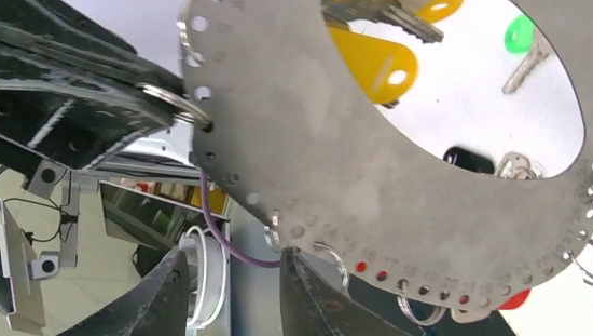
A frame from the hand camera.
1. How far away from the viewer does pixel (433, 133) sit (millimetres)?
Close to 368 mm.
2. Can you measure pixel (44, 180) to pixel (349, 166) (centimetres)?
Somewhere around 13.1 cm.
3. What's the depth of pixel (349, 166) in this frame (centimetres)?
It's about 14.6 cm away.
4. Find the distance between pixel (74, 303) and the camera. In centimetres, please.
The camera is 270.9 cm from pixel (74, 303).
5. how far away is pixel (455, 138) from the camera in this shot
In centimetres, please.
34.6 cm, roughly.
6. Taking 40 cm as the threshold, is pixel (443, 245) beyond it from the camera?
Nope
